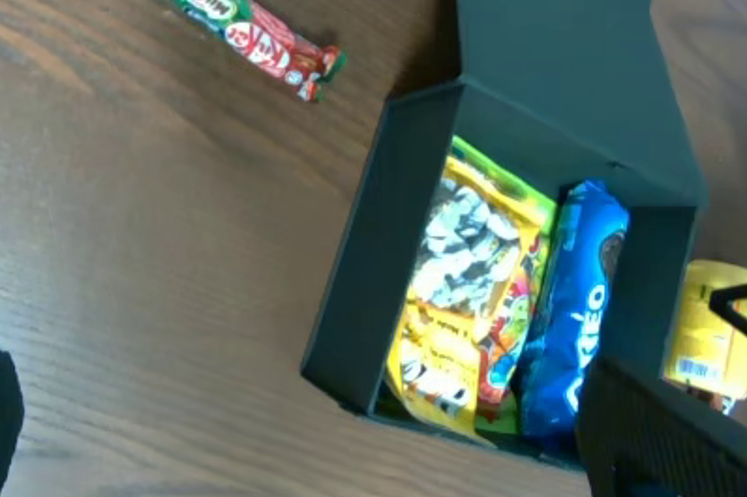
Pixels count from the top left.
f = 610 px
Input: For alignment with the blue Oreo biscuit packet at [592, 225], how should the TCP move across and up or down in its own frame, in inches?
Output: Right: 7.8 inches, down: 5.5 inches
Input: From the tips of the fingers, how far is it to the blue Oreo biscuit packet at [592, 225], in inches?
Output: Roughly 14.6 inches
